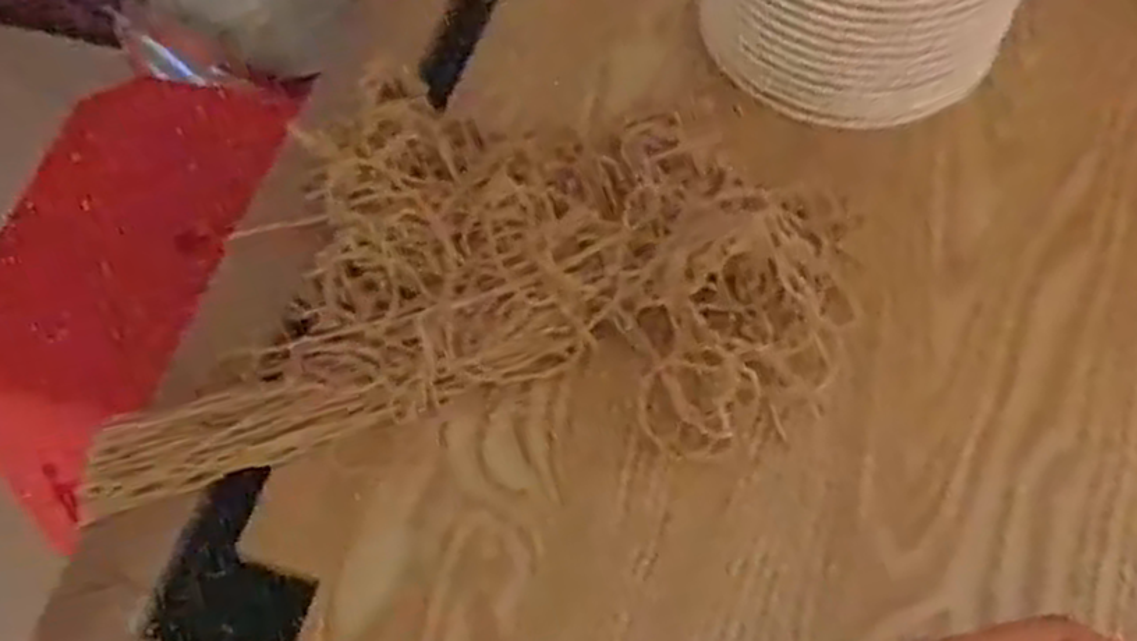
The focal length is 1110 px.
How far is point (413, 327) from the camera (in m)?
0.498
